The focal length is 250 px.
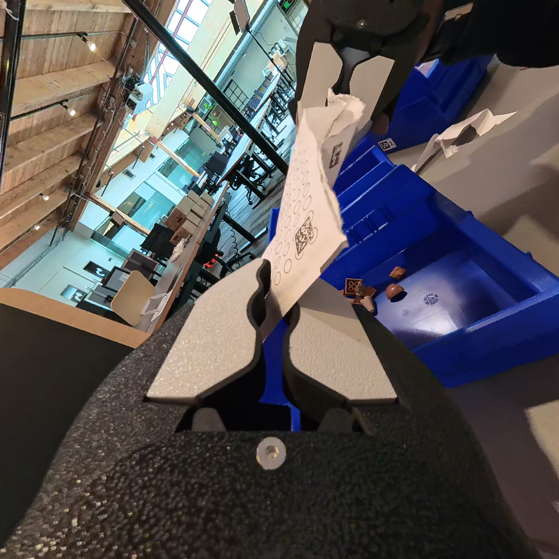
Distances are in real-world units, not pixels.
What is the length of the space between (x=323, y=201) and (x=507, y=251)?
0.208 m

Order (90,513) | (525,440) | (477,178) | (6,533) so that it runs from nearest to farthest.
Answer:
(90,513) → (525,440) → (6,533) → (477,178)

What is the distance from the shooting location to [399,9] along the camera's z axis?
0.180 meters

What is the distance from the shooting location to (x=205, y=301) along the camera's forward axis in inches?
3.72

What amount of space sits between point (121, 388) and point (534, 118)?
19.63 inches

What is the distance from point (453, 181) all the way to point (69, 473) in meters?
0.457

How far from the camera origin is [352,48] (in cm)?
20.5

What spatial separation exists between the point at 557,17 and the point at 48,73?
5970mm

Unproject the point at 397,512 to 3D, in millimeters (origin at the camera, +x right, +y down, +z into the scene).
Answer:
(20, 39, 41)

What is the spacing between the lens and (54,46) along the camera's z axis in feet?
11.703

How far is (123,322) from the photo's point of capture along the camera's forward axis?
2063 mm

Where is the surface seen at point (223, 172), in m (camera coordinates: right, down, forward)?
(-0.962, -1.808, 4.221)

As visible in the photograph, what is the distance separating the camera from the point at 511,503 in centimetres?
16.5

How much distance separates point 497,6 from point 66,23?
5660mm

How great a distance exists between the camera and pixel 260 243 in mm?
3227

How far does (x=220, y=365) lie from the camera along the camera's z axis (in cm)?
7.0

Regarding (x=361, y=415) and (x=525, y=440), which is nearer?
(x=361, y=415)

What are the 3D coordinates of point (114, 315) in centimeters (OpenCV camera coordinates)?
(-141.7, 30.7, 208.6)

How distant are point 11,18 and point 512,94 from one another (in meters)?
4.058

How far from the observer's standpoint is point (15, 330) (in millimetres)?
269

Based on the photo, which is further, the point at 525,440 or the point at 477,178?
the point at 477,178

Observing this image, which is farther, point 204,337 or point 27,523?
point 204,337

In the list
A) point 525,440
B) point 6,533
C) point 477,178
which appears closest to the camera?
point 525,440
